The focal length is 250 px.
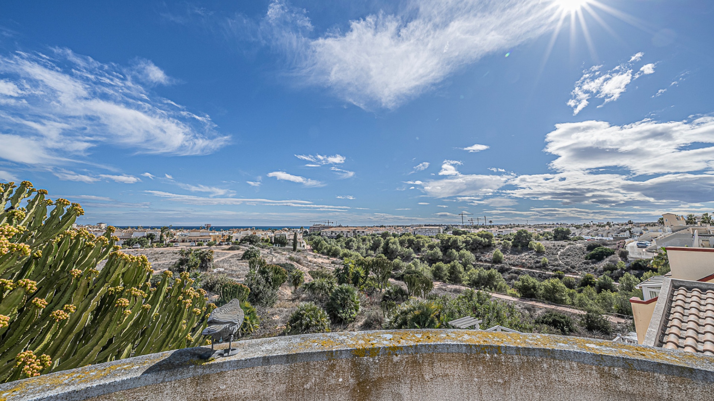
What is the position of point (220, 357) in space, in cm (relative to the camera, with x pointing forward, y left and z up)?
(149, 81, -93)

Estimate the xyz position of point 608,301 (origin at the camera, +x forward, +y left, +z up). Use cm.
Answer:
(1822, -1817, -731)

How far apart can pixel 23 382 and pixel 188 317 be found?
1.98 meters

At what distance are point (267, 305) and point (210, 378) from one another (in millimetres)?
12179

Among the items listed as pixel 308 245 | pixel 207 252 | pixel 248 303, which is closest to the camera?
pixel 248 303

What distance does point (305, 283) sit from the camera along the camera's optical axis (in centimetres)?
1638

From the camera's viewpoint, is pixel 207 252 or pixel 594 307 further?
pixel 207 252

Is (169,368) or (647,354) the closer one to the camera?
(169,368)

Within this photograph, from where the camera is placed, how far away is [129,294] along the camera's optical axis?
254cm

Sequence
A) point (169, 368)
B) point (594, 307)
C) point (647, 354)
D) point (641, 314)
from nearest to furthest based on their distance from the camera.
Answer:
point (169, 368) → point (647, 354) → point (641, 314) → point (594, 307)

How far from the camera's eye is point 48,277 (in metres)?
2.40

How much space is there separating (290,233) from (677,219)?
84.3 m

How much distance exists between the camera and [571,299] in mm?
21344

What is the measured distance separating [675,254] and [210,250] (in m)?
27.4

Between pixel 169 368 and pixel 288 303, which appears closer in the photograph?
pixel 169 368

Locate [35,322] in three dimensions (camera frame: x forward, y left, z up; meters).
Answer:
(2.14, 2.72, -1.03)

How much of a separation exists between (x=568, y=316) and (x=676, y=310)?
547 inches

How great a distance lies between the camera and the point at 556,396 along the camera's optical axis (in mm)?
1610

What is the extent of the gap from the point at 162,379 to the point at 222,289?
441 inches

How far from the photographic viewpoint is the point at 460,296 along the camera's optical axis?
13.8 meters

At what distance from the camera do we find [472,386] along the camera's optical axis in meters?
1.65

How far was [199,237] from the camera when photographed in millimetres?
53781

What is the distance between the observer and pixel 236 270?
20.0 m
